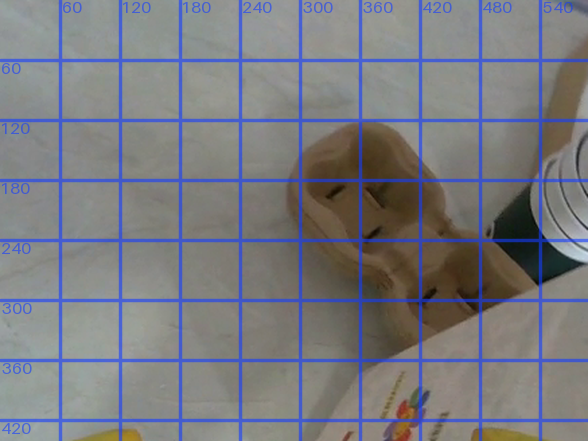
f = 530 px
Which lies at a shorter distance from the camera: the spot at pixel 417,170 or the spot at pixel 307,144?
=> the spot at pixel 417,170
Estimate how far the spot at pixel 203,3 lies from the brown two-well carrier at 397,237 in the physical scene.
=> 305 mm
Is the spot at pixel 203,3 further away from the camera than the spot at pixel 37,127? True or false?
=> true
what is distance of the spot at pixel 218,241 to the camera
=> 426 mm
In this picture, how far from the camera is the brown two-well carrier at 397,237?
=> 386 mm
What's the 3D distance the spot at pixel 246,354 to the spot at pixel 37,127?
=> 248 mm
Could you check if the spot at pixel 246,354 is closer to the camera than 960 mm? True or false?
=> true
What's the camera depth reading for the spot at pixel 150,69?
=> 478 mm
